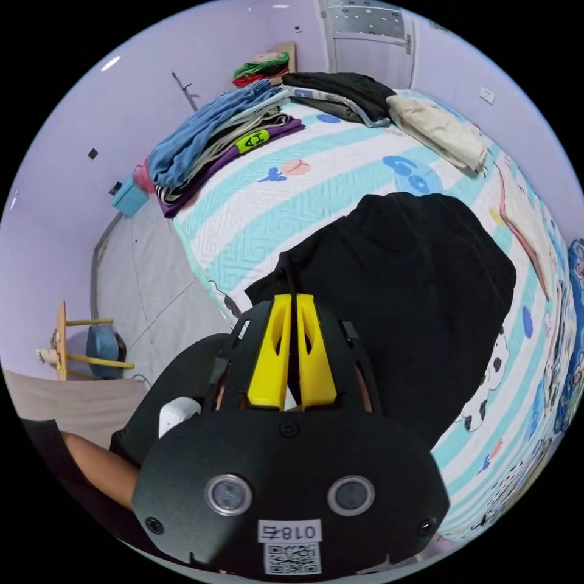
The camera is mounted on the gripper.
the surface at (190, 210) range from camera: 0.314 metres.
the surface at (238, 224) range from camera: 0.268 metres.
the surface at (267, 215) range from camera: 0.259 metres.
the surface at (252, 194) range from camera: 0.273 metres.
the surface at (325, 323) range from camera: 0.093 metres.
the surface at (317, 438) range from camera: 0.042 metres.
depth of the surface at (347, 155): 0.281 metres.
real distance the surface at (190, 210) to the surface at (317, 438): 0.425 metres.
